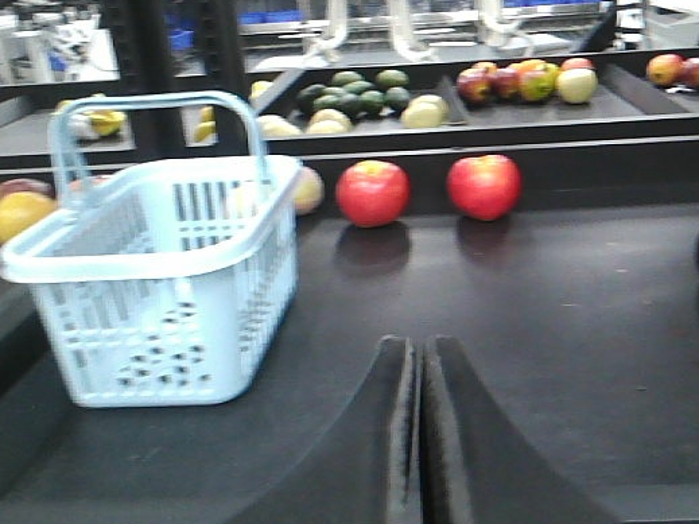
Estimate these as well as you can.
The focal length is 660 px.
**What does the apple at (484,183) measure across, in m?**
0.099 m

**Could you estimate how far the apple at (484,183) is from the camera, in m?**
0.882 m

